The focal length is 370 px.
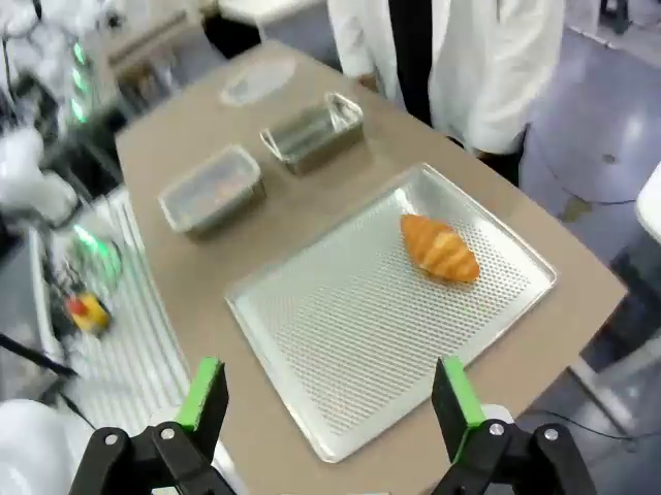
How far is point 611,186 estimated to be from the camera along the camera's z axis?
1.46 m

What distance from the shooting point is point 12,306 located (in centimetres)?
86.6

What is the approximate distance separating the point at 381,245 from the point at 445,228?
0.11 meters

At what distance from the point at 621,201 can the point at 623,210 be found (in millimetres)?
55

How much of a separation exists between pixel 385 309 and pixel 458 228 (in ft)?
0.57

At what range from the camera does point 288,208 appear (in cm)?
65.7

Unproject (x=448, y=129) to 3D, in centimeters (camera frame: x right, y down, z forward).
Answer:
(25.2, -26.7, 74.8)

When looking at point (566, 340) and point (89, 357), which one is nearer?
point (566, 340)

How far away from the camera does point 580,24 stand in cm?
223.6

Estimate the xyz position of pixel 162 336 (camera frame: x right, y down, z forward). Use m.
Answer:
(-0.360, 0.178, 0.735)

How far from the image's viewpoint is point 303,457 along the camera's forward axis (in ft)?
1.43

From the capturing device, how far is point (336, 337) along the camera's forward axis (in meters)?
0.51

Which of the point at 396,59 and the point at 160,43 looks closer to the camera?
the point at 396,59

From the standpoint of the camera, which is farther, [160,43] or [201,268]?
[160,43]

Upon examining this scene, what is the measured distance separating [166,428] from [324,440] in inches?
15.72

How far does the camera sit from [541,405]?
3.647 feet

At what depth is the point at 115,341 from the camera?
754 mm
